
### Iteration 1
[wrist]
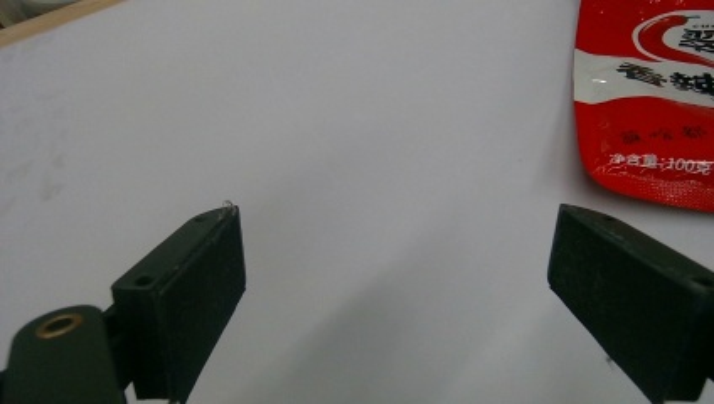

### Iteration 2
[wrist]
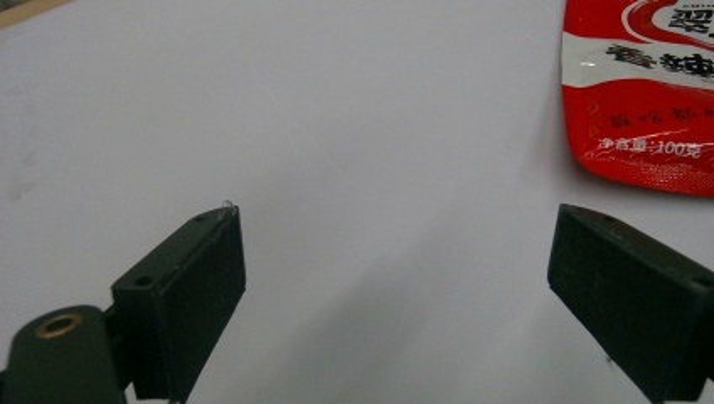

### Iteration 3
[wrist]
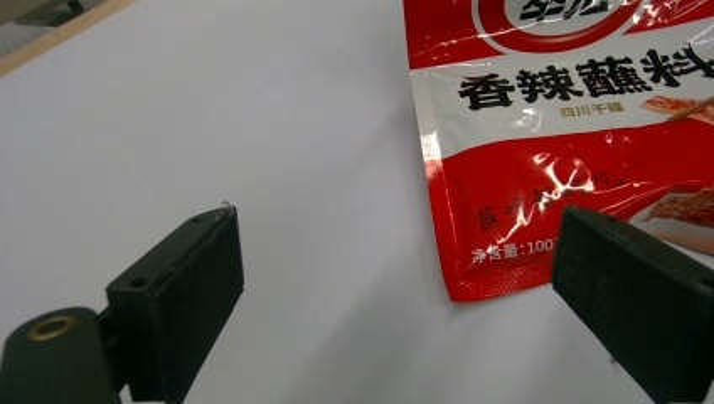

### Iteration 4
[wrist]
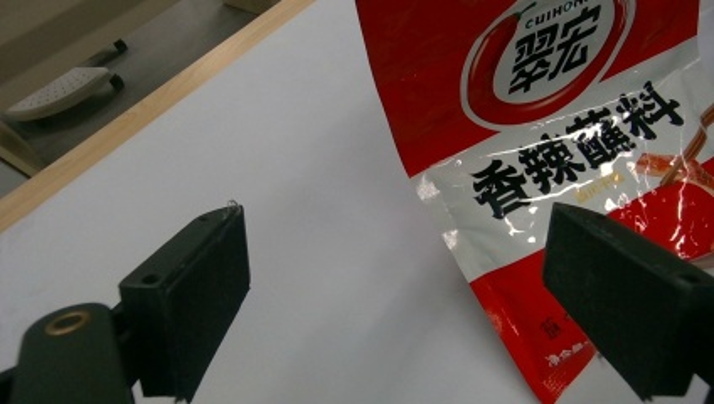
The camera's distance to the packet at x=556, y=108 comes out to seven inches.
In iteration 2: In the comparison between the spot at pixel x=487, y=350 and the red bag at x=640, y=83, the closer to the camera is the spot at pixel x=487, y=350.
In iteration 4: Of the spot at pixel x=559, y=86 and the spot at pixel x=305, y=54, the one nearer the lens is the spot at pixel x=559, y=86.
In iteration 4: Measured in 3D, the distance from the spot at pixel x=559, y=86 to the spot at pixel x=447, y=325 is five inches.
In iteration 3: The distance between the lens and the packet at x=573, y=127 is six inches.
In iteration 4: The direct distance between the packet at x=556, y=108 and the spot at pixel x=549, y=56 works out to one inch.
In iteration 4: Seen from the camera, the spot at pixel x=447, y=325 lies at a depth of eight inches.
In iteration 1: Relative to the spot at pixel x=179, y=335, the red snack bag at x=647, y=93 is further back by five inches.
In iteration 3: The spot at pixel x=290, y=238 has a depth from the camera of seven inches.
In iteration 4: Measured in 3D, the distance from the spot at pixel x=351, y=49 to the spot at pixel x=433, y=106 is nine inches.
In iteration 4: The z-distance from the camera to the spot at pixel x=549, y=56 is seven inches.
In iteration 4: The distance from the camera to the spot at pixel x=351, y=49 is fifteen inches.
